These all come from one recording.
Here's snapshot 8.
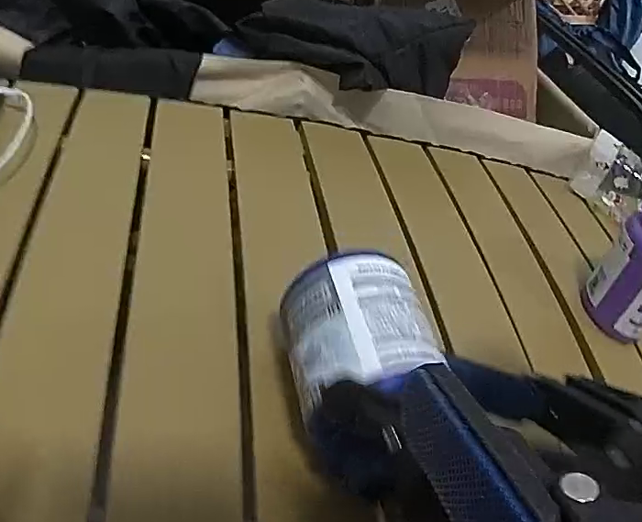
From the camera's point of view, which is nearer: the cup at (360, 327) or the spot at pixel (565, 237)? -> the cup at (360, 327)
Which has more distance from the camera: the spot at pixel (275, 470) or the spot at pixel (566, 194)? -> the spot at pixel (566, 194)
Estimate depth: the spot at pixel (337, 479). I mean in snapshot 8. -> ~0.231 metres
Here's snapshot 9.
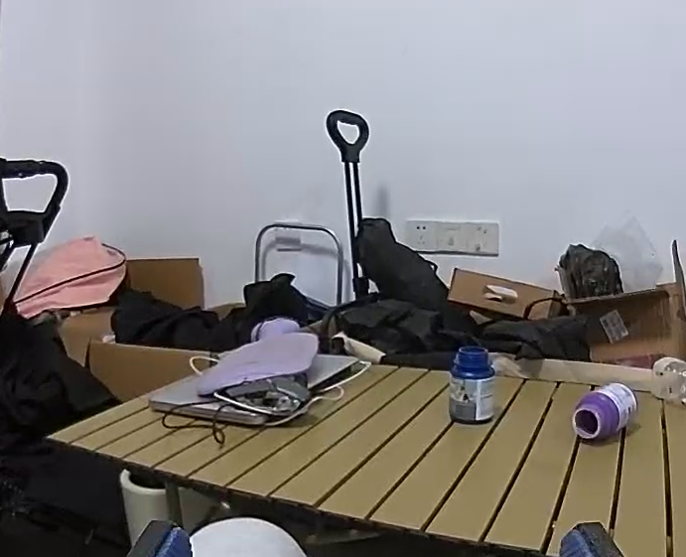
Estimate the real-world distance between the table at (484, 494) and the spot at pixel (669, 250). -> ~1.019 metres
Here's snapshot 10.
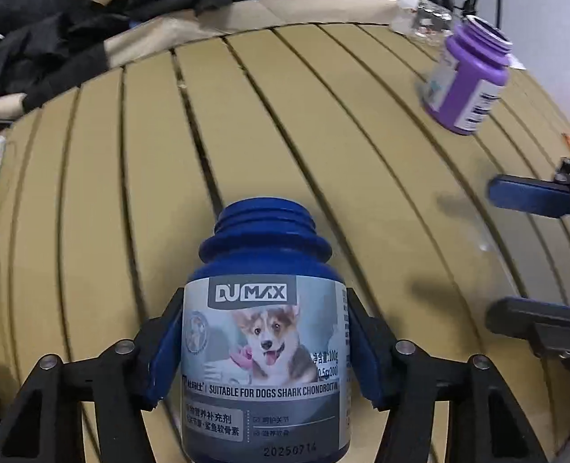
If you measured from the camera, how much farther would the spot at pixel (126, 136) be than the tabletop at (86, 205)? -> ~0.026 metres
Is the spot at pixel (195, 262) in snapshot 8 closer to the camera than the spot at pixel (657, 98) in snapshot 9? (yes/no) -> yes
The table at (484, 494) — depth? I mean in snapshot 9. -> ~0.598 metres
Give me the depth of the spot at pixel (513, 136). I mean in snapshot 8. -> ~0.533 metres
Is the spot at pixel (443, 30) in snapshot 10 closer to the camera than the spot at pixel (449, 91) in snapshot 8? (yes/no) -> yes
